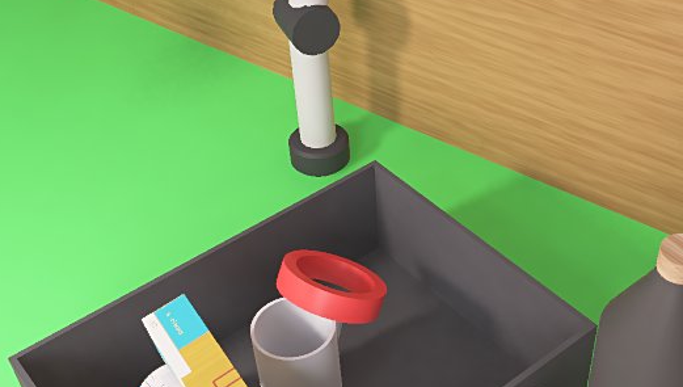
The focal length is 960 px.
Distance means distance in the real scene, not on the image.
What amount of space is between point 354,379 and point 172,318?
0.239m

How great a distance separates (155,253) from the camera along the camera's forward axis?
3.542 feet

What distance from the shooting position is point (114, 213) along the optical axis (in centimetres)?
113.7

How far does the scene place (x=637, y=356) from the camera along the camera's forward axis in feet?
2.030

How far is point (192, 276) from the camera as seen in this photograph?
899 millimetres

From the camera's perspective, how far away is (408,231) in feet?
3.240

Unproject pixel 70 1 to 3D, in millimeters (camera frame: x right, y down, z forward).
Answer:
(-423, -298, 1529)

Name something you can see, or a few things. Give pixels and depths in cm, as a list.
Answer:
- mug (302,379): 83.0 cm

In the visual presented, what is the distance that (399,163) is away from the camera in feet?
3.850

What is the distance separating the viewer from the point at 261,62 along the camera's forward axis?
134.8 centimetres

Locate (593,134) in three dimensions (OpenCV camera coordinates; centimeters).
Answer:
(27.4, -6.4, 104.0)

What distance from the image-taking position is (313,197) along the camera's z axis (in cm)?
95.1

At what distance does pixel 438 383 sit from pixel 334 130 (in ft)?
1.210
